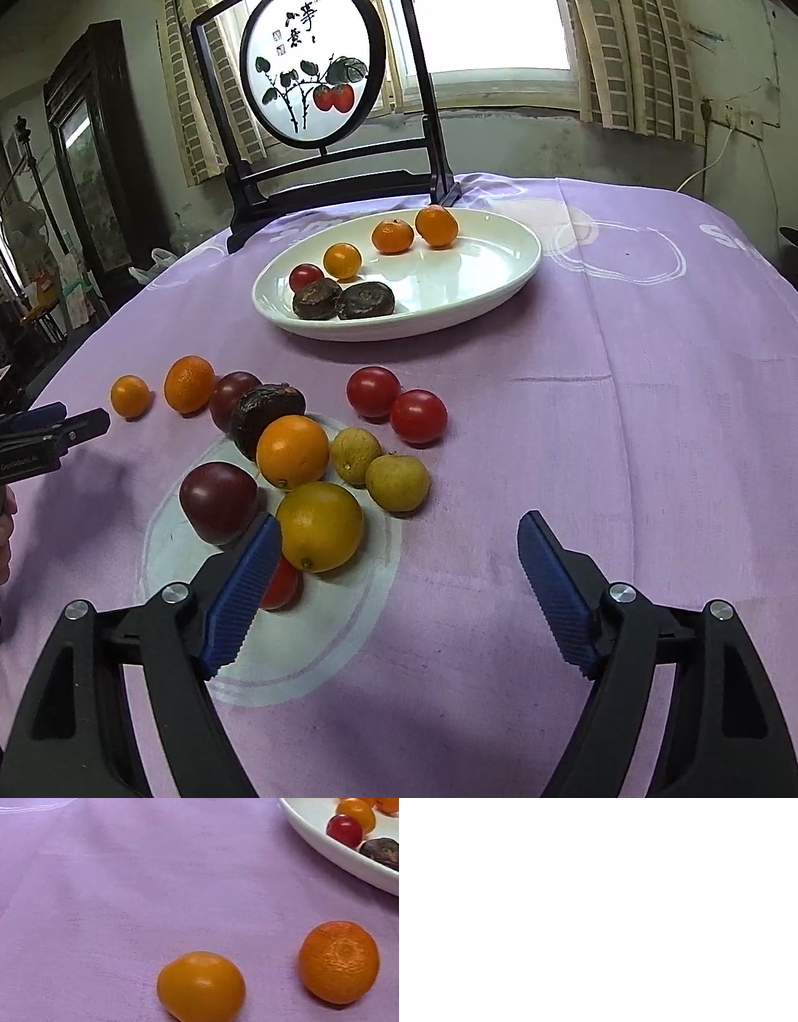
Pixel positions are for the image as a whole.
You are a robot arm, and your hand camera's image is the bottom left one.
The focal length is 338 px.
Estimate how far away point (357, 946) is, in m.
0.156
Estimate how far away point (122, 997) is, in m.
0.171
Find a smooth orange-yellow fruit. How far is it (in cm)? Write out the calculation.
Location: (201, 990)
Endpoints: (166, 965), (238, 1013)
Size in pixels = √((238 − 166)² + (1013 − 965)²) = 87 px
Physical size ≈ 3.9 cm
Distance from the camera = focal length × physical size ÷ size in pixels = 338 × 3.9 ÷ 87 = 15.2 cm
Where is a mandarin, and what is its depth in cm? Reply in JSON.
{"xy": [339, 962], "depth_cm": 15.5}
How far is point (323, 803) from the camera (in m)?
0.321
